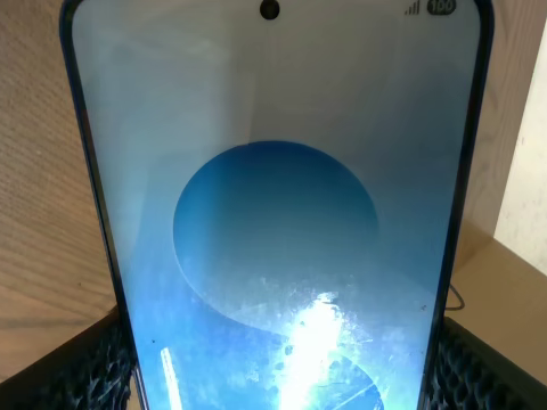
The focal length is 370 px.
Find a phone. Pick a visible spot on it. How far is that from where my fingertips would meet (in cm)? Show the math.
Where the fingertips would meet: pixel (280, 336), depth ≈ 9.5 cm
Phone: pixel (277, 113), depth ≈ 7.0 cm
Forward = object depth - fingertip depth = 7.0 - 9.5 = -2.5 cm
Right of the fingertips ≈ 0.0 cm
Down from the fingertips ≈ -5.1 cm
Total distance = √(forward² + right² + down²) = √((-2.5)² + 0.0² + (-5.1)²) = 5.7 cm
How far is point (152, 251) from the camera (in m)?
0.080
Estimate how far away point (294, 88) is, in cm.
6.8
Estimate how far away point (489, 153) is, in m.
0.575
